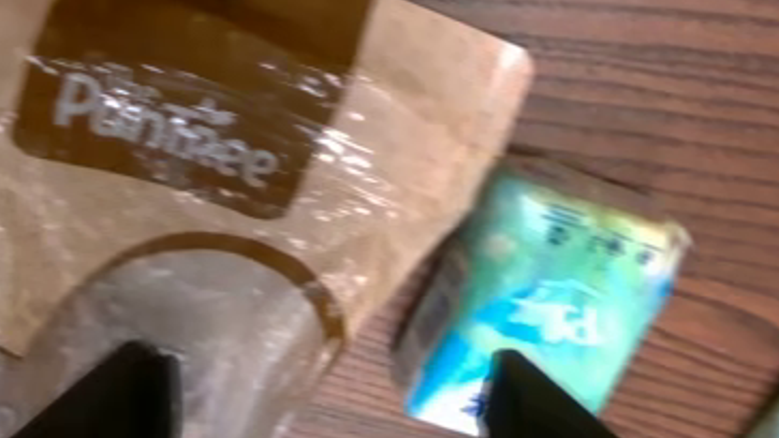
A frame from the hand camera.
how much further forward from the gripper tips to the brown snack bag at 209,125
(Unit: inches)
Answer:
3.2 inches.
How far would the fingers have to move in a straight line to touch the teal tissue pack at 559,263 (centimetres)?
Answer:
9.7 centimetres.
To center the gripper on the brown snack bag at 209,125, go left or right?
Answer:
Left.
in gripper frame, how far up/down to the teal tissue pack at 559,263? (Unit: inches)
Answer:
1.3 inches down.
